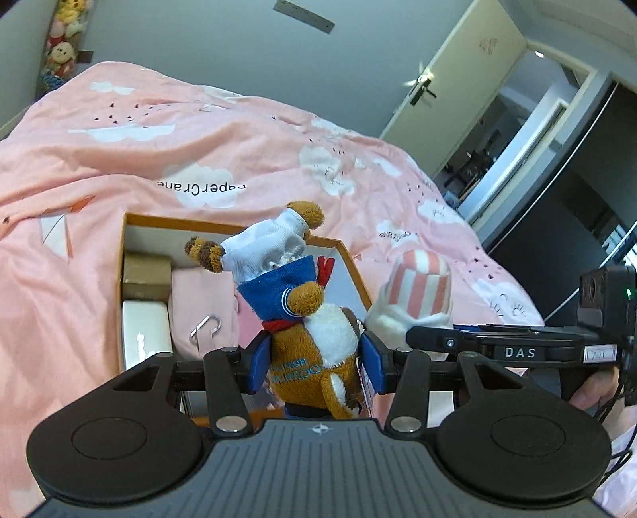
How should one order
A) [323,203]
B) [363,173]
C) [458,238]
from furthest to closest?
[363,173], [458,238], [323,203]

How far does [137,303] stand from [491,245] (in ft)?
7.730

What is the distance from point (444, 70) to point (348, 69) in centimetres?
73.4

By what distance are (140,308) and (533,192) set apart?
7.788 ft

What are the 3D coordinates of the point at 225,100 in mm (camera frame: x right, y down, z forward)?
(-300, -532, 816)

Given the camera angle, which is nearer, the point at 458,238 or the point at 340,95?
the point at 458,238

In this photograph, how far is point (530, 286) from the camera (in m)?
1.672

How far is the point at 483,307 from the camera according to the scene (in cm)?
47.3

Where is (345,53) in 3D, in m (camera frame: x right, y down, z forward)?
(0.181, -1.458, 1.655)

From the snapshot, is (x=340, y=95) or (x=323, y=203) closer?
(x=323, y=203)

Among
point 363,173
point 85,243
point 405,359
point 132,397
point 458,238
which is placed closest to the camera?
point 132,397

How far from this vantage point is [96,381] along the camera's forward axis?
21.3 cm

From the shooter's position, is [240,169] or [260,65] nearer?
[240,169]

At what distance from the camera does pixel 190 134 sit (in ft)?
1.620

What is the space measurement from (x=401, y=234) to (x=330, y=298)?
441 millimetres

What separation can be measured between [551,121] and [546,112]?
126mm

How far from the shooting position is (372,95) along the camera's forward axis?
1919 millimetres

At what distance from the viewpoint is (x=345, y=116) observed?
202.4cm

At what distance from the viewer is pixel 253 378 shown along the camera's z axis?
0.325 feet

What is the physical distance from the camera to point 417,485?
0.133 feet

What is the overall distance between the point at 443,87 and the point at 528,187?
0.992 metres

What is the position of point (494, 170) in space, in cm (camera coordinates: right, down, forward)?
(211.9, -115.3, 299.6)

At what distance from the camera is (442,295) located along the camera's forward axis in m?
0.209
